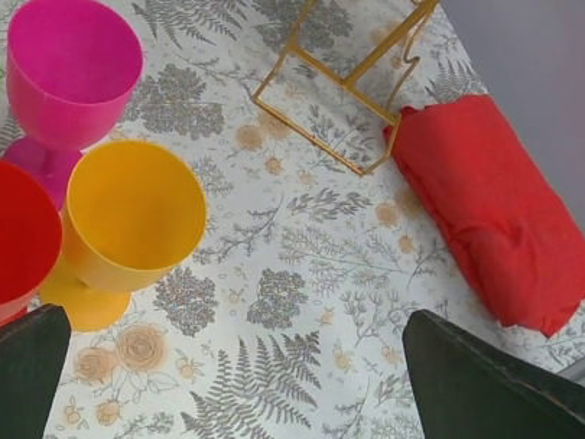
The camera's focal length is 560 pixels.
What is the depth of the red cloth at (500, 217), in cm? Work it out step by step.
Physical size ≈ 30.8 cm
Edges: (432, 107), (565, 323)
Size in the image = √((565 − 432)² + (323 − 107)²) = 254 px
Distance = focal length × physical size ÷ size in the image = 560 × 30.8 ÷ 254 = 67.9 cm
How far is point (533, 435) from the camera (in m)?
0.085
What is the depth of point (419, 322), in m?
0.142
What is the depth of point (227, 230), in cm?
53.6
